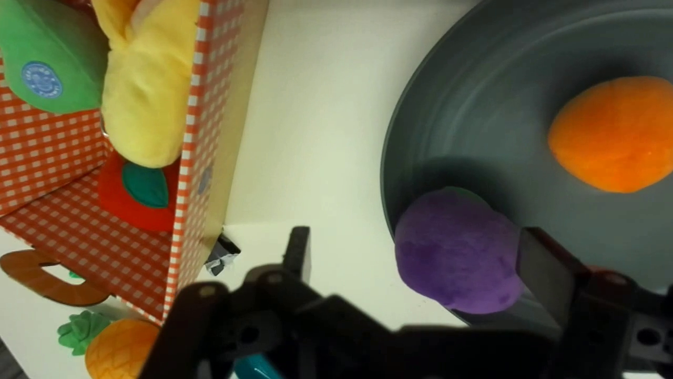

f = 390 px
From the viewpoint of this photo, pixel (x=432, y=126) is 23cm away.
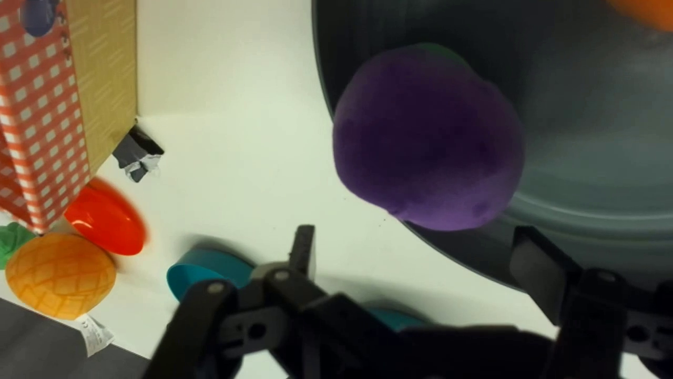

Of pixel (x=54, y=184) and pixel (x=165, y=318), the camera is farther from pixel (x=165, y=318).
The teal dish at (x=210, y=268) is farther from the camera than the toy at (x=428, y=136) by 20cm.
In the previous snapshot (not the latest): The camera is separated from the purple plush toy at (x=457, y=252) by 21cm.
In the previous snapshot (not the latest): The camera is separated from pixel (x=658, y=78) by 18cm.
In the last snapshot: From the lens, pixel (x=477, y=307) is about 28cm away.
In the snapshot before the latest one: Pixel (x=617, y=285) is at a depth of 11cm.
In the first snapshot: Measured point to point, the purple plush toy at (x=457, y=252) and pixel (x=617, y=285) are 10cm apart.
